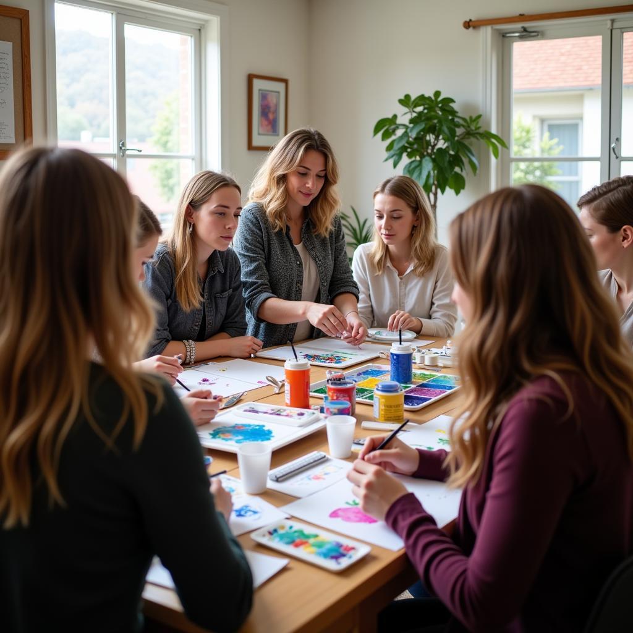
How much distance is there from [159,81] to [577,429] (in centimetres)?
394

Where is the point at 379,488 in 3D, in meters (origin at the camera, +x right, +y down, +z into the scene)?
(0.11, 0.29, 1.25)

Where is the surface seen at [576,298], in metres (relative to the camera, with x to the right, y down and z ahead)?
(0.37, -0.03, 1.05)

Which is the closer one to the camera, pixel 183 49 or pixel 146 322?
pixel 146 322

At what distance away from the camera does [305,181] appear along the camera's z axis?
2850 mm

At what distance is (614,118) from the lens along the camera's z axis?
14.2ft

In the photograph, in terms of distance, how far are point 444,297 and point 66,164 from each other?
234cm

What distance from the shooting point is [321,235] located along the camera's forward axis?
119 inches

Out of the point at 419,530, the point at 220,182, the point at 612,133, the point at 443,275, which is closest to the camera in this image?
the point at 419,530

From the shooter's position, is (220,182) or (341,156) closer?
(220,182)

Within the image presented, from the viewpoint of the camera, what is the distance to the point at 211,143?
181 inches

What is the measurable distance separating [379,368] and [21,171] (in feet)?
5.14

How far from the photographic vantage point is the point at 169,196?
453cm

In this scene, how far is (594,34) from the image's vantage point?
4293mm

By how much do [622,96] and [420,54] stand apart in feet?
4.15

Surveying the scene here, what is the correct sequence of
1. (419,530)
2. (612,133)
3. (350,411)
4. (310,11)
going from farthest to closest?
(310,11) → (612,133) → (350,411) → (419,530)

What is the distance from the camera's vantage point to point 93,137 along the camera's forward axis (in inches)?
159

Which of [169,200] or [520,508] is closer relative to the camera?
[520,508]

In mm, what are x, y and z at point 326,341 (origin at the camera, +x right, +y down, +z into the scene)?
(39, 95, 2785)

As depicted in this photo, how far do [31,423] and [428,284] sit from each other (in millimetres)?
2410

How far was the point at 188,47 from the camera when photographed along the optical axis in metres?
4.50

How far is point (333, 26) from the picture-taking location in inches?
200

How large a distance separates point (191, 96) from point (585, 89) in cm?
241
